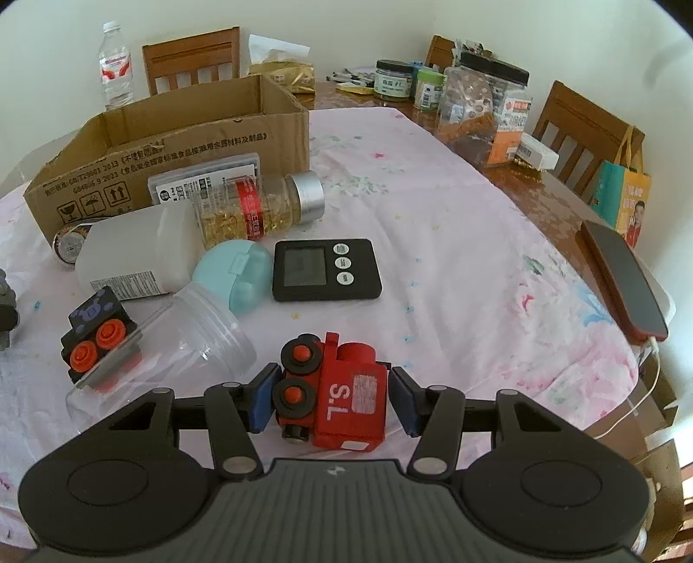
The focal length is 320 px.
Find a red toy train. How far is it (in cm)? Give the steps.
Position in the image: (330, 393)
Edges: (274, 386), (387, 395)
Size in the image = √((387 − 274)² + (395 − 386)²) = 113 px
Actual size ≈ 4.4 cm
Distance from the camera = focal length × actual size ÷ size in the image = 320 × 4.4 ÷ 113 = 12.5 cm
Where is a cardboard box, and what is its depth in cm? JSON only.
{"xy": [97, 176], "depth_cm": 18.2}
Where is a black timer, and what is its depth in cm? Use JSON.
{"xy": [340, 268], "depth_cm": 20.9}
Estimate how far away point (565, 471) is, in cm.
4.5
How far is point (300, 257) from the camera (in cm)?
21.5
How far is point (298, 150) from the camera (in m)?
0.241
